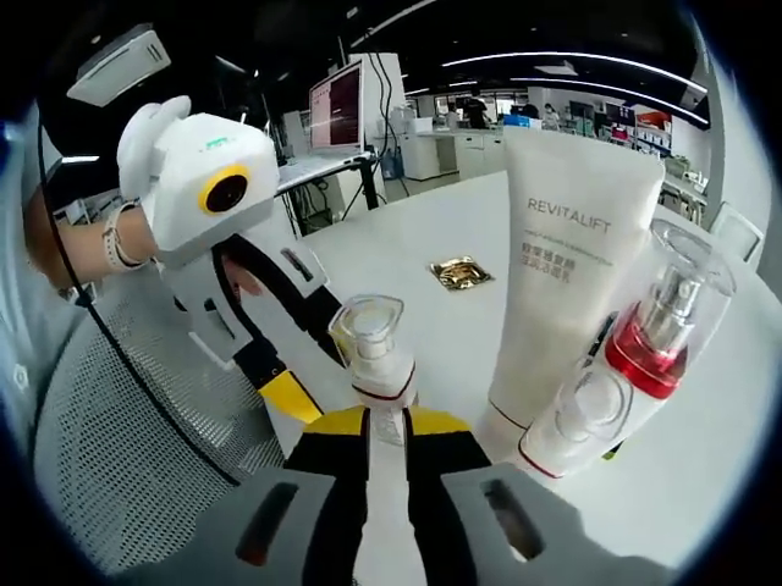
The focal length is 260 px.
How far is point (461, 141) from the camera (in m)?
2.617
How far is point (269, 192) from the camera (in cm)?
12.2
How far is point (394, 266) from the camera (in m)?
0.364
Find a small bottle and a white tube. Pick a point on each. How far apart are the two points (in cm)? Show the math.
Small bottle: pixel (362, 329), depth ≈ 10.2 cm
White tube: pixel (584, 194), depth ≈ 6.0 cm
Difference in the image plane ≈ 8.6 cm
Depth difference = 10.2 - 6.0 = 4.2 cm
Total distance = √(difference in the image plane² + depth difference²) = √(8.6² + 4.2²) = 9.6 cm
